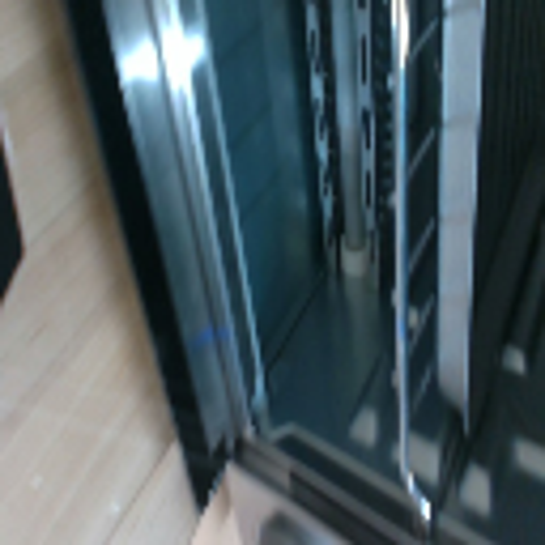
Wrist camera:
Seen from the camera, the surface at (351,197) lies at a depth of 25.3 centimetres.
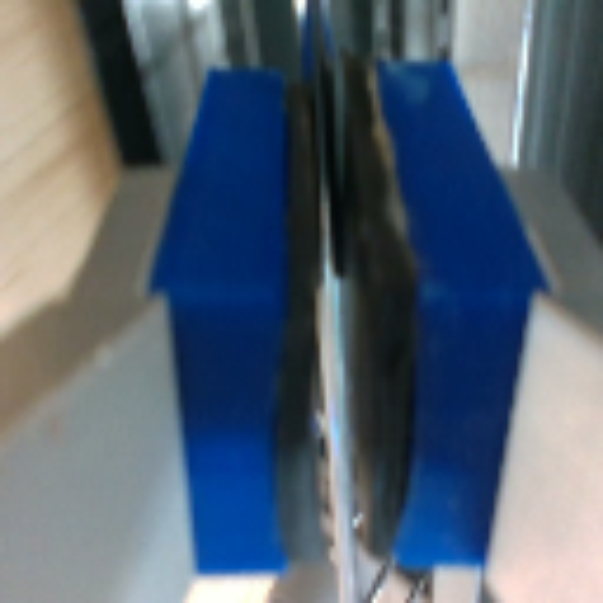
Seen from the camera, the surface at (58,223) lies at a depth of 15.2 centimetres.
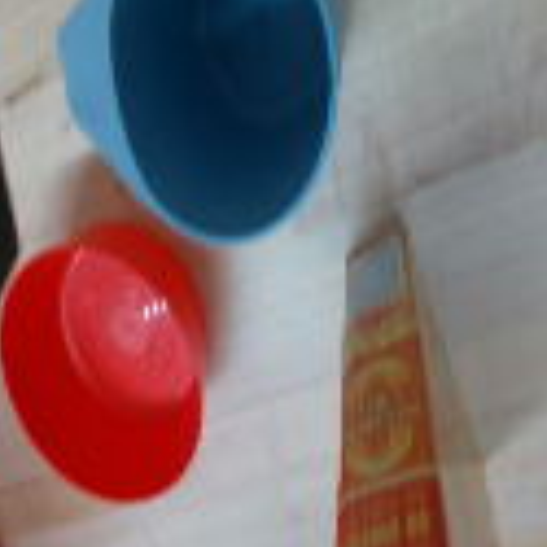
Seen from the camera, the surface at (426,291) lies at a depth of 29.2 centimetres.
